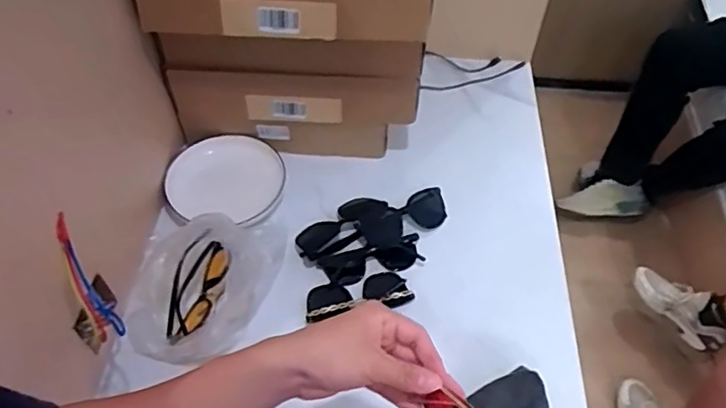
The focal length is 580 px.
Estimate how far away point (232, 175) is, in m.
0.876
